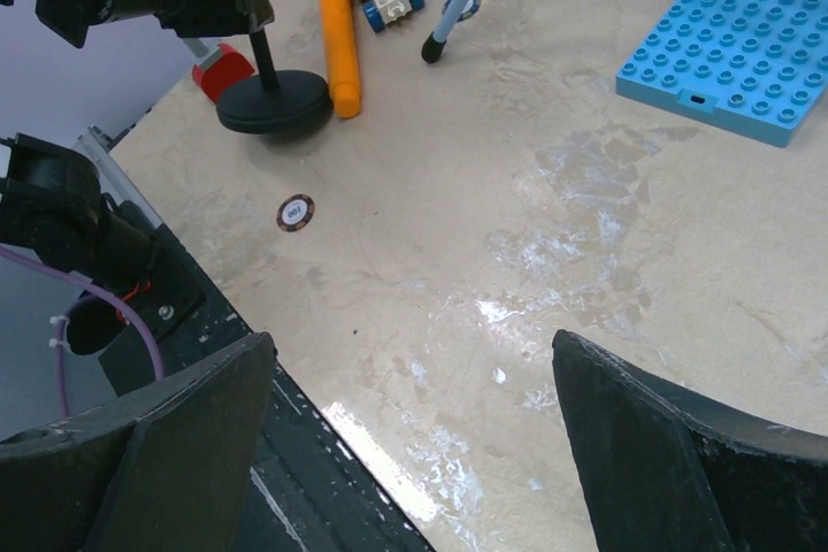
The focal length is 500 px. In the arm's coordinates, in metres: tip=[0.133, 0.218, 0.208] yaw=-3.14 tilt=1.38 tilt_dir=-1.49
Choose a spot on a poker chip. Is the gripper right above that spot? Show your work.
Poker chip: at (294, 215)
Where the gripper would land: (526, 480)
Gap right in the picture ≈ -0.183 m
Gap up in the picture ≈ 0.242 m
Picture right, in the arm's axes = (cos(yaw), sin(yaw)) = (cos(-3.14), sin(-3.14)) = (-1.000, -0.002)
Picture up, in the arm's axes = (-sin(yaw), cos(yaw)) = (0.002, -1.000)
Move = gap right · picture right + gap up · picture up = -0.183 · (-1.000, -0.002) + 0.242 · (0.002, -1.000) = (0.183, -0.242) m
Target = tip + move = (0.133, 0.218) + (0.183, -0.242) = (0.316, -0.024) m
Distance to move = √(0.183² + (-0.242)²) = 0.303 m
Lined up (within 0.02 m)? 0.303 ≥ 0.02, so no
